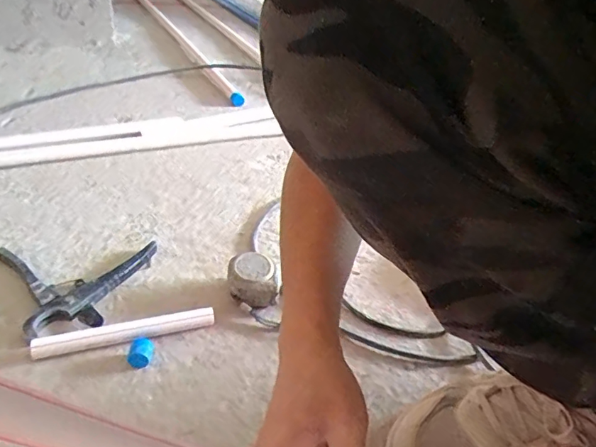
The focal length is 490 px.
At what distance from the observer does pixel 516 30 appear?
206 millimetres

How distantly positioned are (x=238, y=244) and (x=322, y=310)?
324 mm

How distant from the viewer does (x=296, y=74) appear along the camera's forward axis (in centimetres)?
23.3

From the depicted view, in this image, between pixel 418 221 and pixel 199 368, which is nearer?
pixel 418 221

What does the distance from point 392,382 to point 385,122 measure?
377 mm

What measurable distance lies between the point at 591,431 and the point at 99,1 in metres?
1.493

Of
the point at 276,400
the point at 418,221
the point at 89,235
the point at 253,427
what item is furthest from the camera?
the point at 89,235

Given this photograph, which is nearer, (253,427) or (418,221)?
(418,221)

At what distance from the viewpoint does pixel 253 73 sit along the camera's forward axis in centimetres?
129.8

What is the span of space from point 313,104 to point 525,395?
33.1 cm

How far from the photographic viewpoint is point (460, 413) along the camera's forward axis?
44.0 cm

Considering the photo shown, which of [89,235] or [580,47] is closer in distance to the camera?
[580,47]

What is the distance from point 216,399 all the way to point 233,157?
1.685ft

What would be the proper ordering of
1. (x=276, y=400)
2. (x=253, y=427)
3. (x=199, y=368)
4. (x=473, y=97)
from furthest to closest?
1. (x=199, y=368)
2. (x=253, y=427)
3. (x=276, y=400)
4. (x=473, y=97)

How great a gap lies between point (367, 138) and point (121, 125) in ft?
2.644

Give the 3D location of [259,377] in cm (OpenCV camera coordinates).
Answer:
(-4.0, 16.1, 51.5)

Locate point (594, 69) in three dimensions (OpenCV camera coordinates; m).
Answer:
(0.134, -0.070, 0.222)

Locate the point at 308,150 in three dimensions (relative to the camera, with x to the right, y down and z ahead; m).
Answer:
(0.006, -0.038, 0.256)

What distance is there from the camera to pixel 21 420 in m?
0.164

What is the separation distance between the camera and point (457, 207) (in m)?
0.248

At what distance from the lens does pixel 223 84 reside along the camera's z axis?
1.245 metres

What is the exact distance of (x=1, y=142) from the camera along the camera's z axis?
0.809m

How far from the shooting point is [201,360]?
524 millimetres
